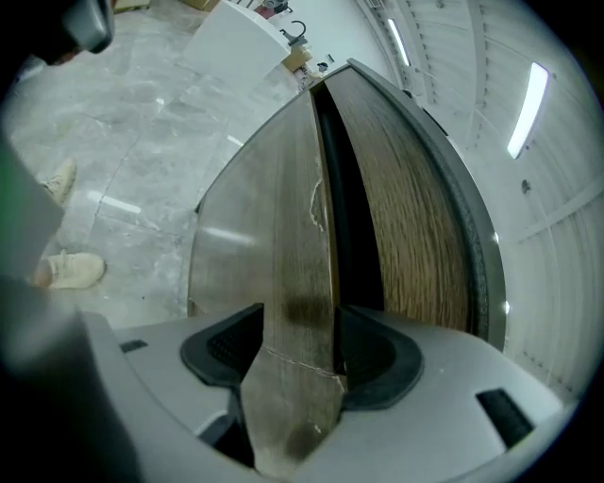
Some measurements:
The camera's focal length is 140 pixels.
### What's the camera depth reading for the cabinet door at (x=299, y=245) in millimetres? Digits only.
115

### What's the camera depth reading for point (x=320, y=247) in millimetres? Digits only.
105

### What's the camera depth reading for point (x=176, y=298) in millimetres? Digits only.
459

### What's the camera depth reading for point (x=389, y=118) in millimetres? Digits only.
89

